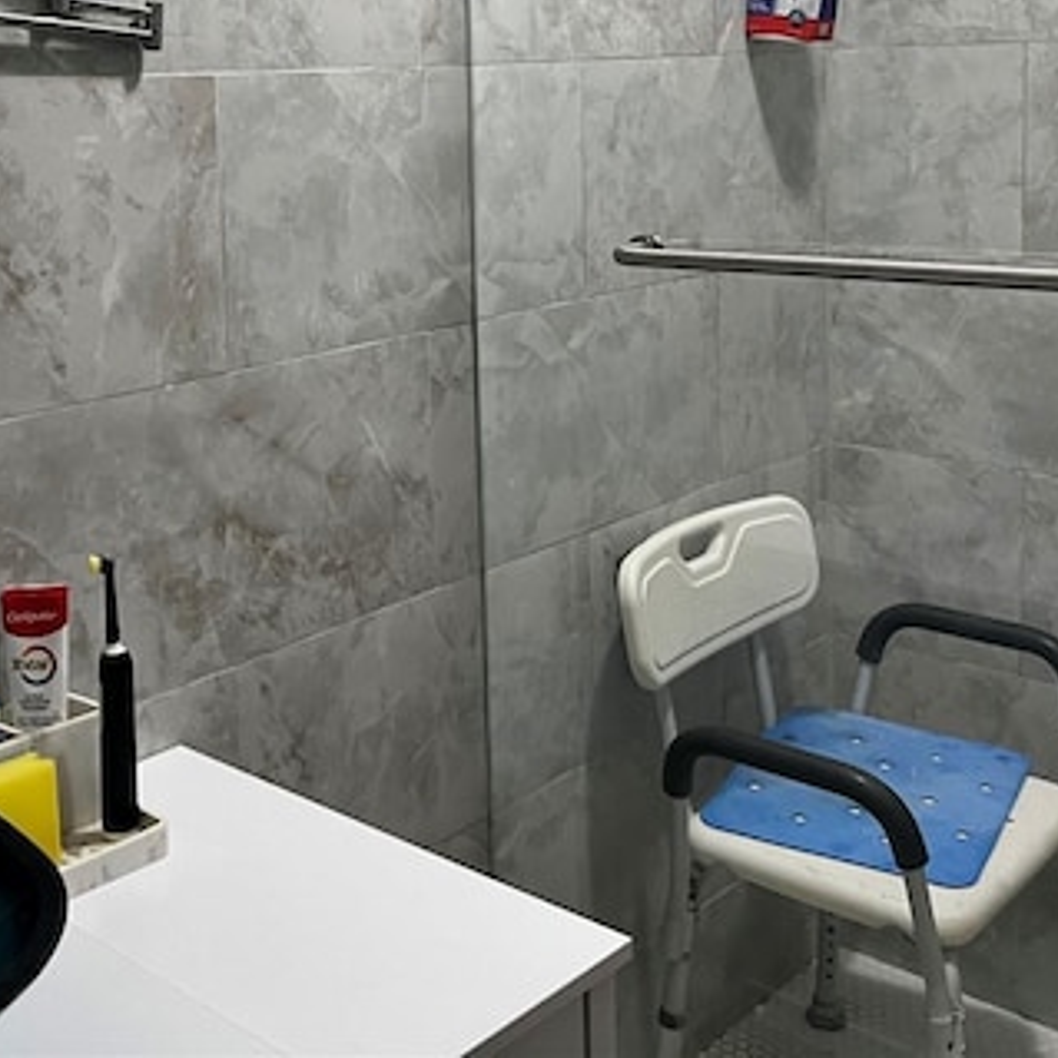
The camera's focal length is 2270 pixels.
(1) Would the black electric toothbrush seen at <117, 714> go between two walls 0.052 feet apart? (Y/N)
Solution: N
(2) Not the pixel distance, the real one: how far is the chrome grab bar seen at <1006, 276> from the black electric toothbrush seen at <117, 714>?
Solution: 3 feet
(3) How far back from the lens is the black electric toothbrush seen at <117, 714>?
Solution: 7 feet
